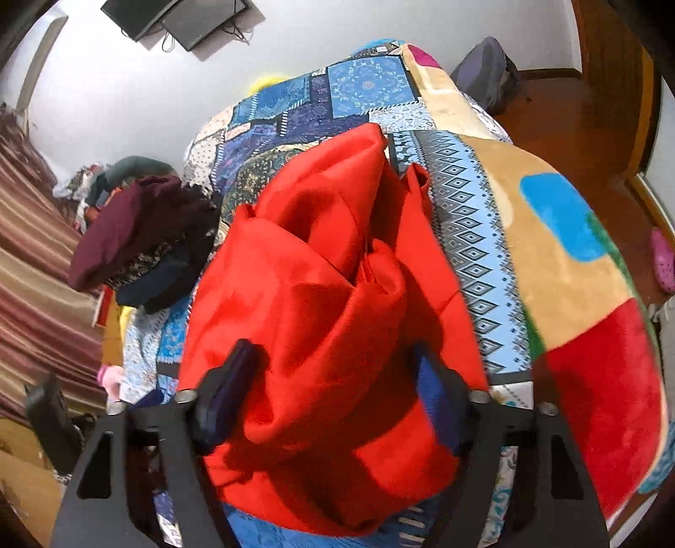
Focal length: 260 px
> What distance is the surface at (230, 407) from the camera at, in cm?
Approx. 7.7 cm
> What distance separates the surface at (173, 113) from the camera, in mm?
Approx. 1066 mm
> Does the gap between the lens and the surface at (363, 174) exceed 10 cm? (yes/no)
Yes
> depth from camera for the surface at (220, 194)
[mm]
Approx. 513 mm
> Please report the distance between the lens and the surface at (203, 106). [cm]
Approx. 109.0 cm
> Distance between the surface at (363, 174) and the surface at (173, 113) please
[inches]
Approx. 62.3 in
